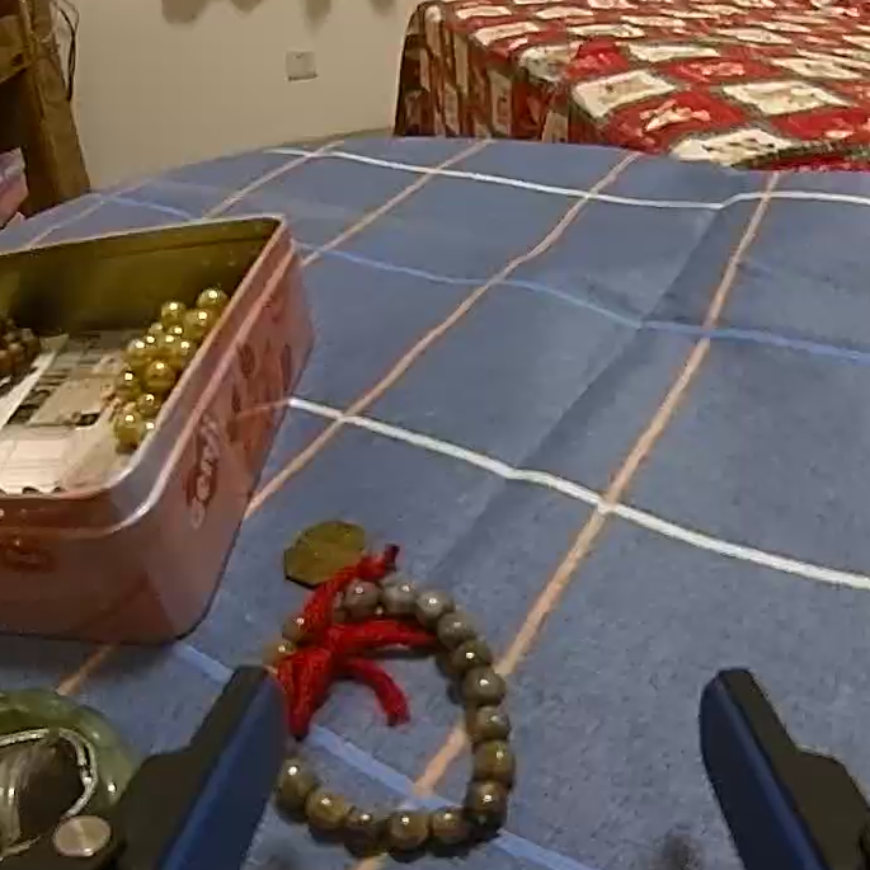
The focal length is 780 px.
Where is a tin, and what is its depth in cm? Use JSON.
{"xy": [64, 556], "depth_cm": 15.9}
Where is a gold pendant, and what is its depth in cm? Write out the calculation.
Location: (321, 549)
Opposite edges: (284, 573), (361, 527)
Size in pixels = √((361 - 284)² + (573 - 527)²) = 90 px
Physical size ≈ 2.4 cm
Depth = focal length × physical size / size in pixels = 780 × 2.4 / 90 = 20.8 cm
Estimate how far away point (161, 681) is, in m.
0.17
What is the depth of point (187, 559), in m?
0.18
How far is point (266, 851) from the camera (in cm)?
13.7
